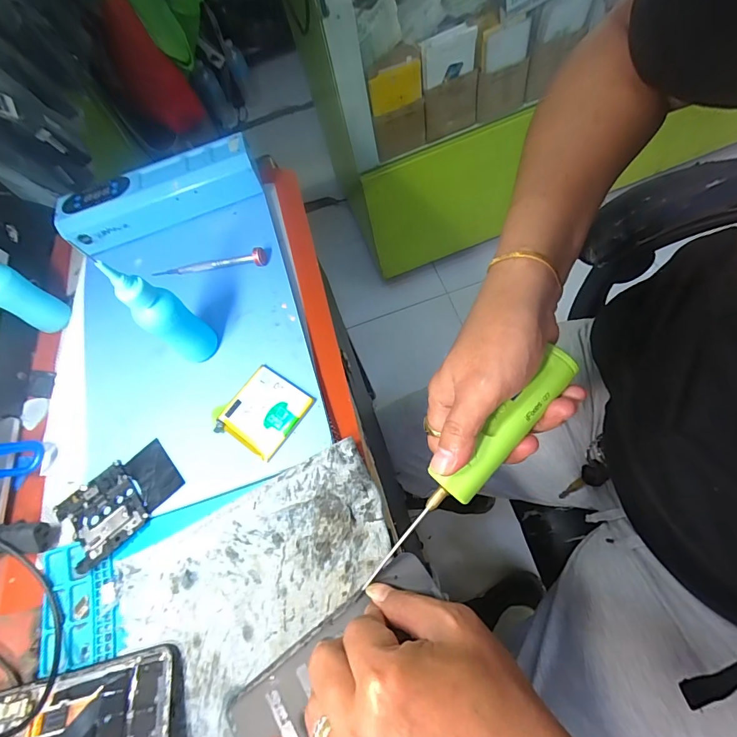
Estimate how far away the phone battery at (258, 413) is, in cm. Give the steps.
Opposite edges: (290, 381), (241, 444)
Real size ≈ 6.5 cm
Apparent size = √((290 − 241)² + (444 − 381)²) = 80 px
Focal length ≈ 400 px
Distance from the camera = focal length × real size ÷ apparent size = 400 × 6.5 ÷ 80 = 32.5 cm
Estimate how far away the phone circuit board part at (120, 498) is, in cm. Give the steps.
Opposite edges: (74, 536), (174, 463)
Real size ≈ 9.8 cm
Apparent size = √((174 − 74)² + (536 − 463)²) = 124 px
Distance from the camera = focal length × real size ÷ apparent size = 400 × 9.8 ÷ 124 = 31.6 cm
